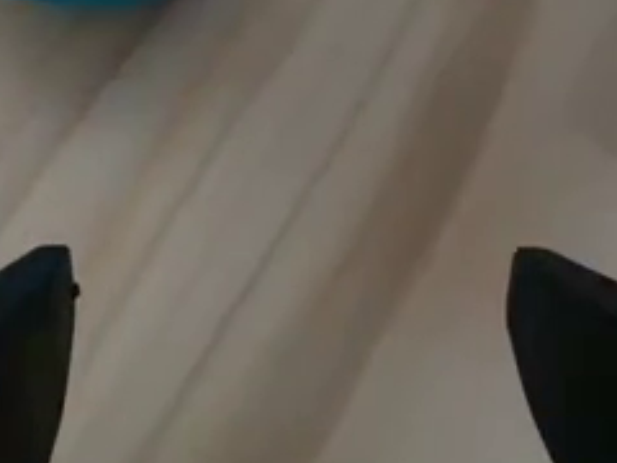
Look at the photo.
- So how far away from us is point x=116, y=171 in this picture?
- It's roughly 12.8 inches from the lens.
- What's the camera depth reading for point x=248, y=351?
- Looks like 12.0 inches.
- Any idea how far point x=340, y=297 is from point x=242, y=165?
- Around 2.5 inches, point to point.
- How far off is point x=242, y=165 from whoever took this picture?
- It's 12.9 inches away.
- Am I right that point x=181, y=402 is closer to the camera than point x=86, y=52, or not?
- Yes.
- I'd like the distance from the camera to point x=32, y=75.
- Approximately 13.4 inches.
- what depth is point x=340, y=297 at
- Roughly 12.2 inches from the viewpoint.
